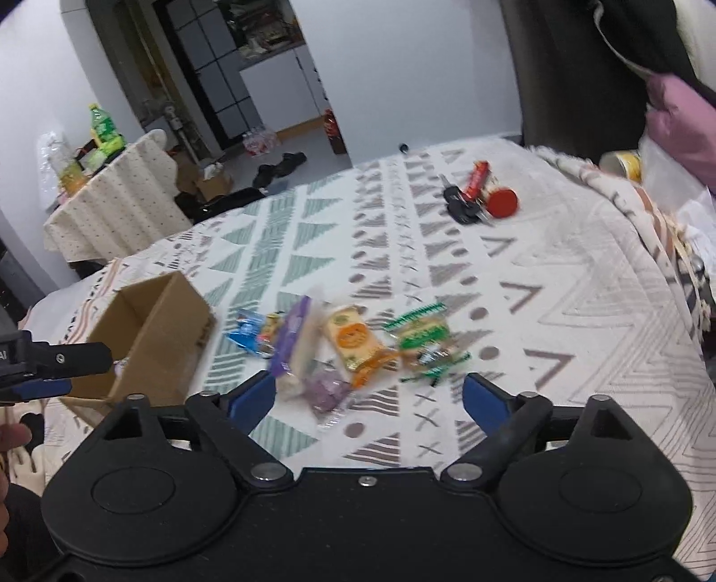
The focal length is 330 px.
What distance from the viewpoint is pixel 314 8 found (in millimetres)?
1020

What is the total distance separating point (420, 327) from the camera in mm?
310

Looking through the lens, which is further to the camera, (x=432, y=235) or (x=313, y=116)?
(x=313, y=116)

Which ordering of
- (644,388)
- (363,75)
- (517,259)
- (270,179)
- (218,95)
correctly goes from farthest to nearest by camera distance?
(218,95) > (270,179) > (363,75) > (517,259) > (644,388)

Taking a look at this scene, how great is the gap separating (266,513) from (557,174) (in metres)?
0.488

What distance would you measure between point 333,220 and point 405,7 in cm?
122.0

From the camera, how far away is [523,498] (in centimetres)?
4.5

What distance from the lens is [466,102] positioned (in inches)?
52.74

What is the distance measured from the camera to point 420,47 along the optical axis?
115.9 cm

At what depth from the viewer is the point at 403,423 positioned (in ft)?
0.856

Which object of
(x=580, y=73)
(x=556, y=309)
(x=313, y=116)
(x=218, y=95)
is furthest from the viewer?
(x=218, y=95)

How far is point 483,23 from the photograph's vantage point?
1.041m

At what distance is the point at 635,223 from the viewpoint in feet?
0.853

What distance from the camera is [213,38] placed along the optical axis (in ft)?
7.487

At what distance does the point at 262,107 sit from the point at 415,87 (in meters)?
1.717

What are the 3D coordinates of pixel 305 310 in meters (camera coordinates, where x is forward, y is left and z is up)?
(0.352, 0.066, -0.019)

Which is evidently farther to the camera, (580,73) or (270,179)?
(270,179)

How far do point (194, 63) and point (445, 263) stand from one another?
3.596m

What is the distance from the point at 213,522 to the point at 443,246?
39.4 cm

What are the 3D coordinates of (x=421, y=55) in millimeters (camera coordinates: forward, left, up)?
(1186, -238, 1050)

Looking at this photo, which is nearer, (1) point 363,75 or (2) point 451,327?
(2) point 451,327

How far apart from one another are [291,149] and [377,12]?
147.4 centimetres

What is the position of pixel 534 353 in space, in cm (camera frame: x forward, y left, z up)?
(26.1, -14.6, -5.3)
